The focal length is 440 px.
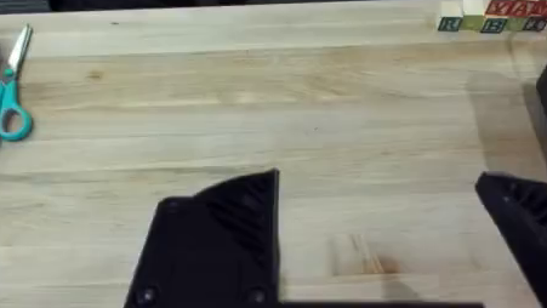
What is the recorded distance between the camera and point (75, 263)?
19.58 inches

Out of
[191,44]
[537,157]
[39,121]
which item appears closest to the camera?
[537,157]

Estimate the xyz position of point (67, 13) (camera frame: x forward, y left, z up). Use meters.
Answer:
(0.675, 0.314, 0.214)

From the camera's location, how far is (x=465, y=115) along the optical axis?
56.5 centimetres

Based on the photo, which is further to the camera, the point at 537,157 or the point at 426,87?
the point at 426,87

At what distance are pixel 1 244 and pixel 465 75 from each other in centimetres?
61.4

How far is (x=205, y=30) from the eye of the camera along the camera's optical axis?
64.9cm

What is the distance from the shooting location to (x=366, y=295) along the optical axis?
0.470 meters

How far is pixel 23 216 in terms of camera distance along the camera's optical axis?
20.70 inches

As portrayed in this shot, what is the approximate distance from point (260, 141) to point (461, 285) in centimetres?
28.2

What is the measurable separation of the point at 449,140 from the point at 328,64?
19.0cm

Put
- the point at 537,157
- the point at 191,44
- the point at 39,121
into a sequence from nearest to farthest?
the point at 537,157, the point at 39,121, the point at 191,44

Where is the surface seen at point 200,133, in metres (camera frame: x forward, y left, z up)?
(0.568, 0.093, 0.026)

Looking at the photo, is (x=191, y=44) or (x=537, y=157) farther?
(x=191, y=44)

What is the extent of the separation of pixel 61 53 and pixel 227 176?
32.0 centimetres

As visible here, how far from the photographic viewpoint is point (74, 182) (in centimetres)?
54.4

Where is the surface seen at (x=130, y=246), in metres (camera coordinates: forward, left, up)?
(0.504, 0.162, -0.105)

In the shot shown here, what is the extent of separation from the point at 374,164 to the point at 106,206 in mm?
326

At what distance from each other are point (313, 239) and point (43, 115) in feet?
1.284

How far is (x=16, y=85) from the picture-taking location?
2.007 feet

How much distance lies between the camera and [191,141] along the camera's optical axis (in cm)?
56.4

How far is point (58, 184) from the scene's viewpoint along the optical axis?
543mm

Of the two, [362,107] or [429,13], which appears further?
[429,13]
